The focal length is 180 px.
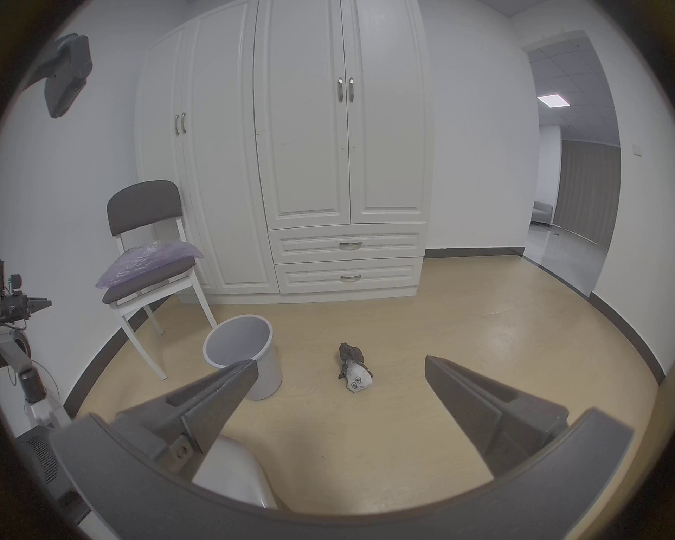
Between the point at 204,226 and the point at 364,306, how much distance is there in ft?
3.174

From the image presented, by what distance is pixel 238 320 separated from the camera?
588mm

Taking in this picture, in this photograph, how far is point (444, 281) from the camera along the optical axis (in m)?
1.199

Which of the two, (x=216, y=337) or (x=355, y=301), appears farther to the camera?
(x=355, y=301)

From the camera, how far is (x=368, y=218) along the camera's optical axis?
2.731 ft

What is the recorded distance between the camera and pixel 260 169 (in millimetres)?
708

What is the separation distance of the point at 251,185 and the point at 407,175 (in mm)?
713

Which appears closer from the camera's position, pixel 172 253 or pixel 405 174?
pixel 172 253

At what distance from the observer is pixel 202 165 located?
667 mm

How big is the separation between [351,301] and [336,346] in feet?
1.108

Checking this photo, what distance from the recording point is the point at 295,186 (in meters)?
0.754

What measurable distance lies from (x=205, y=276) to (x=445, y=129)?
1976 mm

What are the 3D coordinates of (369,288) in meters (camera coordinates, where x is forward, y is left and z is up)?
(1.010, -0.177, -0.100)

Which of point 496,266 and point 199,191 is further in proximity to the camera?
point 496,266

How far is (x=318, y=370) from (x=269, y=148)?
0.938m

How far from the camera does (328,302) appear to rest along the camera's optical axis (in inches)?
41.37

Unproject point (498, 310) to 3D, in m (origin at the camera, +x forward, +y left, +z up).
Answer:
(0.860, -0.959, -0.237)

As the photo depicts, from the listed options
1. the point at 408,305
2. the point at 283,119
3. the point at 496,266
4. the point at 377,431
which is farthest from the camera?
the point at 496,266

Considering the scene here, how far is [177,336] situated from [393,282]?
1248mm

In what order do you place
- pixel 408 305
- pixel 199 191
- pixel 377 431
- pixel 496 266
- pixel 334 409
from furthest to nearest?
pixel 496 266 → pixel 408 305 → pixel 199 191 → pixel 334 409 → pixel 377 431

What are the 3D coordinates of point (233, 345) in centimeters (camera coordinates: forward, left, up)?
(58.9, 38.4, -27.6)

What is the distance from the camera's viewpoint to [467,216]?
4.527ft

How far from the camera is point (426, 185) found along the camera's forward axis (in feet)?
2.498
